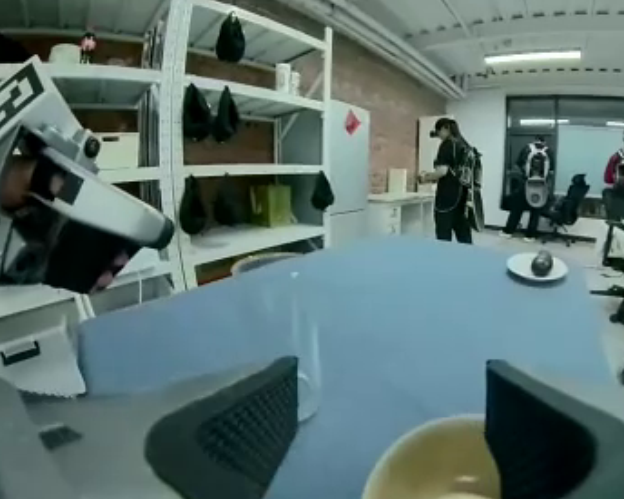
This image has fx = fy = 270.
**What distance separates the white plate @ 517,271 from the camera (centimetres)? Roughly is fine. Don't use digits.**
forty-four centimetres

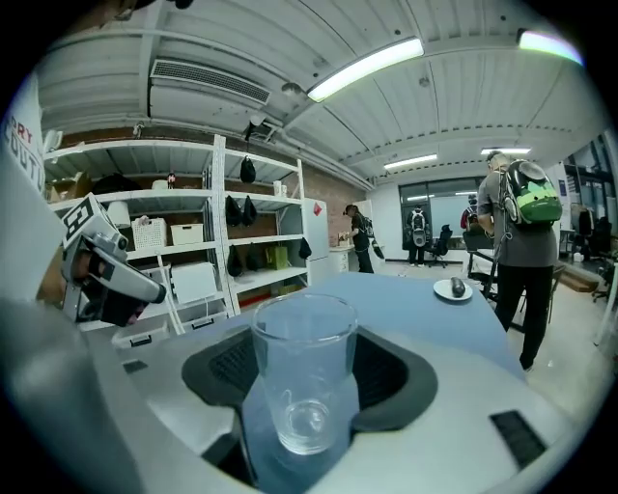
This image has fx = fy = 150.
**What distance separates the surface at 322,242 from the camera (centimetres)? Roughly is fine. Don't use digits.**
two hundred eight centimetres

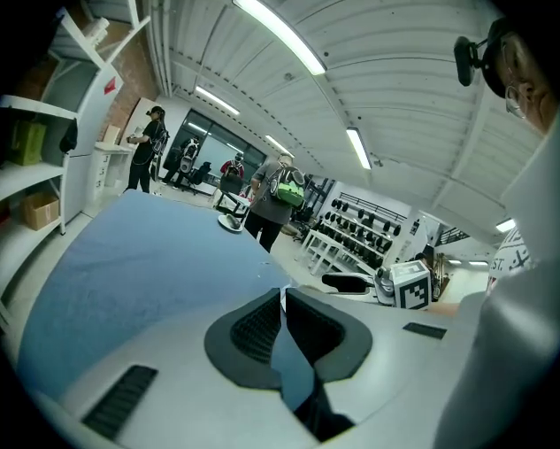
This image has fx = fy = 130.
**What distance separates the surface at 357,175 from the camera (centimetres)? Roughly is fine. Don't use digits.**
three hundred seventy centimetres

